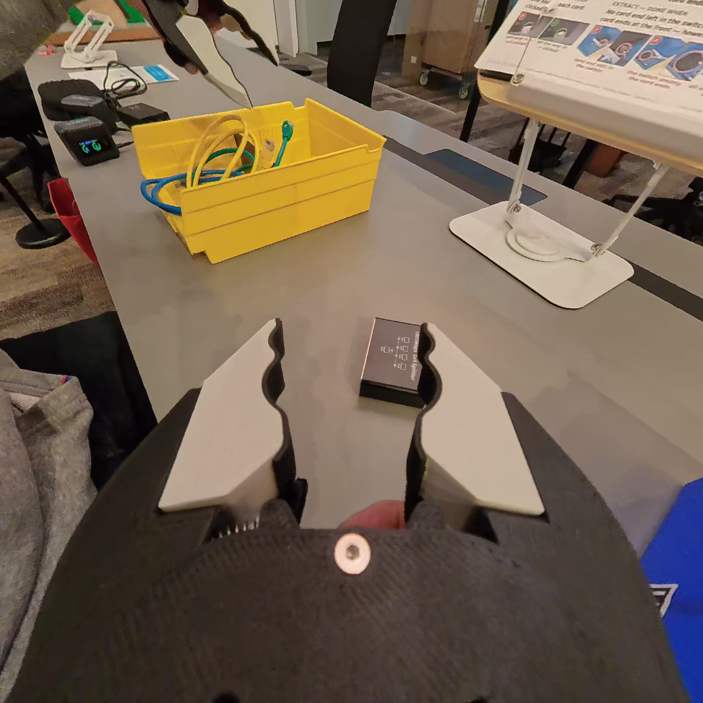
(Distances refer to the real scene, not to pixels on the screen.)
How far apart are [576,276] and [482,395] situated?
1.387 feet

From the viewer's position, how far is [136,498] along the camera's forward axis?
2.41 inches

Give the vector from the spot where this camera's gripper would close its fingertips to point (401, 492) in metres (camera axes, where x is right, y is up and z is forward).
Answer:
(0.040, -0.127, 0.083)

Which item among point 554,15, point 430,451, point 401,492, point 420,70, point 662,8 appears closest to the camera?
point 430,451

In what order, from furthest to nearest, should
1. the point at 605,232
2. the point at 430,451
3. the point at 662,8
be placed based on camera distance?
the point at 605,232 > the point at 662,8 > the point at 430,451

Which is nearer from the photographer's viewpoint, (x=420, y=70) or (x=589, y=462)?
(x=589, y=462)

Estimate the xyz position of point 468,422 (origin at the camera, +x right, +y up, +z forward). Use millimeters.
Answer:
(32, -19, 80)

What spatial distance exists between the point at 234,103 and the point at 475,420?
106.8cm

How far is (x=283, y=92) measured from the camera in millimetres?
887

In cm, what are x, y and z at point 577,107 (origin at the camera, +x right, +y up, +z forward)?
(22.4, 24.1, 29.2)

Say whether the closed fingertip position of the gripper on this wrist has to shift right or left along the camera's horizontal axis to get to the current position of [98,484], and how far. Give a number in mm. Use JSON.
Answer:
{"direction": "left", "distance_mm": 212}

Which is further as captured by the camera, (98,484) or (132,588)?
(98,484)

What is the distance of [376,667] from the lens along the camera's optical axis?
0.04 meters

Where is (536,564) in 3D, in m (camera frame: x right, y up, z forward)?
(0.033, -0.038, 0.052)

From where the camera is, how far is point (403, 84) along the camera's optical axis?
11.382 feet

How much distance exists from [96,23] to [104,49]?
0.08 meters

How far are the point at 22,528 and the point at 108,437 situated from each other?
97 millimetres

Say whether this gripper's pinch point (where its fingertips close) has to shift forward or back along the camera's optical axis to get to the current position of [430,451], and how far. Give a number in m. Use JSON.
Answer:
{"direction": "back", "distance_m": 0.081}

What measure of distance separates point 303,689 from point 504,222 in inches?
22.10

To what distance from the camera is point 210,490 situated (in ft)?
0.21

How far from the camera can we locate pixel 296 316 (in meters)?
0.34

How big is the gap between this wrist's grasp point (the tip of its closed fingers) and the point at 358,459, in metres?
0.14

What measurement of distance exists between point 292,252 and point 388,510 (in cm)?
34.1

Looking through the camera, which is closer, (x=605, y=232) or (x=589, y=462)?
(x=589, y=462)

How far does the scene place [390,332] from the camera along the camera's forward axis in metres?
0.30

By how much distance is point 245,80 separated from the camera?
943 millimetres

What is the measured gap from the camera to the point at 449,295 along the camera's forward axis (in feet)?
1.23
